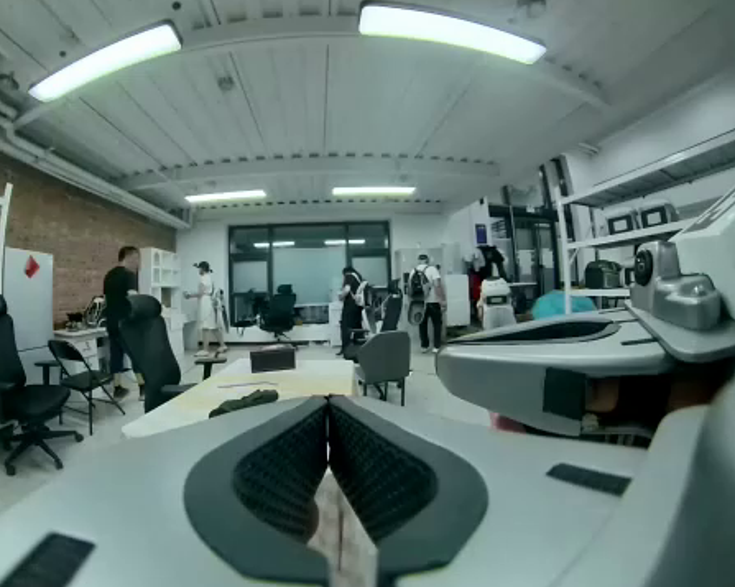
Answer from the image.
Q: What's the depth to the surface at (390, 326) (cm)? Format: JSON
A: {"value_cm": 269}
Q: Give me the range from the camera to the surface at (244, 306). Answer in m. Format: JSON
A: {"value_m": 4.86}
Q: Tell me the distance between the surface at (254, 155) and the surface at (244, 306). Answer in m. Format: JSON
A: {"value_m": 3.19}
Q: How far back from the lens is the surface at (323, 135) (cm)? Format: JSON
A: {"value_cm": 259}
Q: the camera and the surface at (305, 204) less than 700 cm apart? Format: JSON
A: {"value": true}
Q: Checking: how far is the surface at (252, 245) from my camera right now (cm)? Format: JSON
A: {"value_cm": 485}
